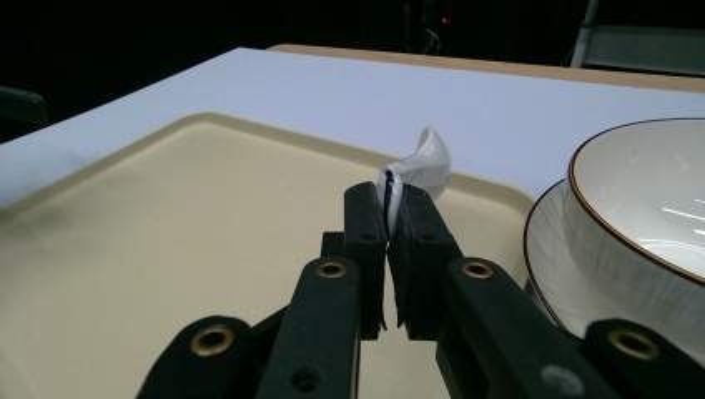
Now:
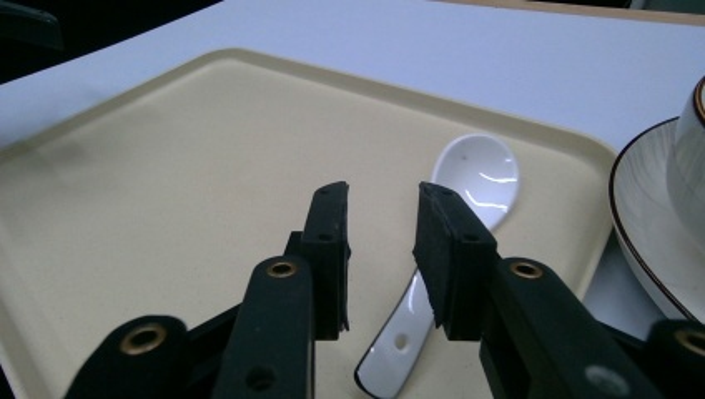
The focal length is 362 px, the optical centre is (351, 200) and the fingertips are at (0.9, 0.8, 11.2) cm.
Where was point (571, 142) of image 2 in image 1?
[500, 192]
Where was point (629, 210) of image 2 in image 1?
[541, 251]
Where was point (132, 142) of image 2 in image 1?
[112, 205]
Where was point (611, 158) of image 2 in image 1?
[528, 207]
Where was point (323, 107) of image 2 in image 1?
[290, 167]
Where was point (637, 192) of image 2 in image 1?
[550, 234]
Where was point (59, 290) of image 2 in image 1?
[38, 355]
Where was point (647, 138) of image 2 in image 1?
[556, 191]
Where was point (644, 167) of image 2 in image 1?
[555, 212]
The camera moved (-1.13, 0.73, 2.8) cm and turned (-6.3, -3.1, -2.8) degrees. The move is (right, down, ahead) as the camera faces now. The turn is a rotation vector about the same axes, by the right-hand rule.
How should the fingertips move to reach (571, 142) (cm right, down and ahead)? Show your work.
Match in image 1: (500, 192)
Lens distortion: small
With the camera's turn undone = (500, 192) rotated by (6.3, 3.1, 2.8) degrees = (526, 159)
Parallax in x = 526 - 571 = -45 px
Pixels from centre = 526 - 351 = 175 px
Depth = (focal length × move right - pixels from centre × move ahead) / parallax = (362 × (-1.13) - 175 × 2.8) / (-45) = (-409.06 - 490) / (-45) = -899.06 / (-45) = 20.0 cm
Right of the camera ≈ 12.3 cm
Down from the camera ≈ -3.3 cm
From the fingertips = (right, down, depth) - fingertips = (12.3, -3.3, 20.0) - (0.9, 0.8, 11.2) = (11.4, -4.1, 8.8) cm
Would the fingertips close on that exact spot? no
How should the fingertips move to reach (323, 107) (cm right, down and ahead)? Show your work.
Match in image 1: (290, 167)
Lens distortion: small
With the camera's turn undone = (290, 167) rotated by (6.3, 3.1, 2.8) degrees = (312, 124)
Parallax in y = 124 - 107 = 17 px
Pixels from centre = 124 - 200 = -76 px
Depth = (focal length × move down - pixels from centre × move ahead) / parallax = (362 × 0.73 - (-76) × 2.8) / 17 = (264.26 - (-212.8)) / 17 = 477.06 / 17 = 28.1 cm
Right of the camera = (x - centre x) × depth / focal length = (323 - 351) × 28.1 / 362 = -2.2 cm
Down from the camera = (y - centre y) × depth / focal length = (107 - 200) × 28.1 / 362 = -7.2 cm
From the fingertips = (right, down, depth) - fingertips = (-2.2, -7.2, 28.1) - (0.9, 0.8, 11.2) = (-3.1, -8.0, 16.9) cm
Would the fingertips close on that exact spot? no
